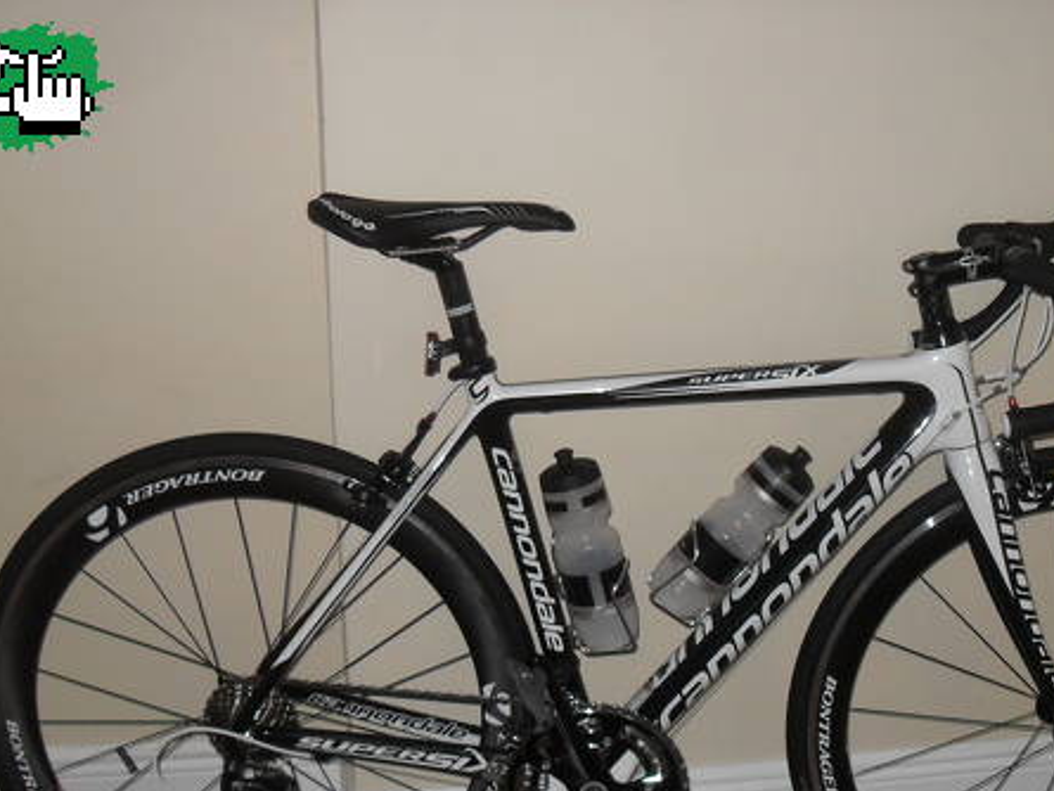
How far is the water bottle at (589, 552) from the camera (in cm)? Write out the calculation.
Opposite edges: (559, 449), (617, 656)
Actual span ≈ 24.8 cm
Apparent span = √((617 - 559)² + (656 - 449)²) = 215 px
Focal length ≈ 1530 px
Depth = focal length · actual span / apparent span = 1530 · 24.8 / 215 = 176.5 cm
